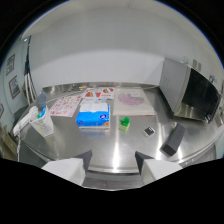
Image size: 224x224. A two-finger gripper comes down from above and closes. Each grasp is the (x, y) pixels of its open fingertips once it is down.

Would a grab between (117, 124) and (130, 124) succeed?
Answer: Yes

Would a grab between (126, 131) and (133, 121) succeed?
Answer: No

